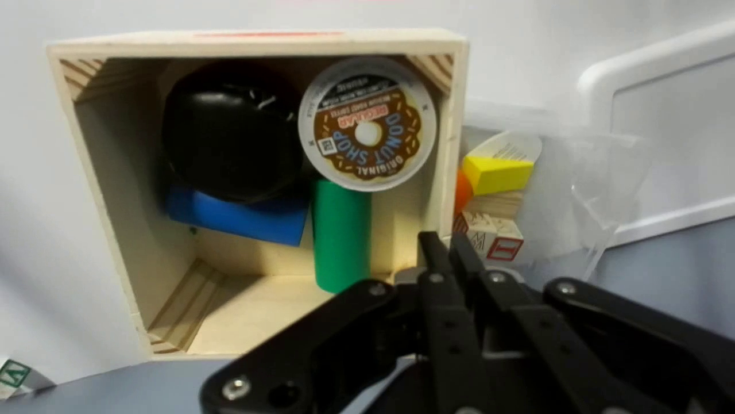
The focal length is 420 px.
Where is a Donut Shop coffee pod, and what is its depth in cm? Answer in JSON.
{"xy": [367, 155], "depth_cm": 15.7}
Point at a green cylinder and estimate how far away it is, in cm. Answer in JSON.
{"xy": [341, 236], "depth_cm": 20.2}
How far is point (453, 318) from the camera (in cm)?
9.9
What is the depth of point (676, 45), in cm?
34.1
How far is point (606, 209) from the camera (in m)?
0.419
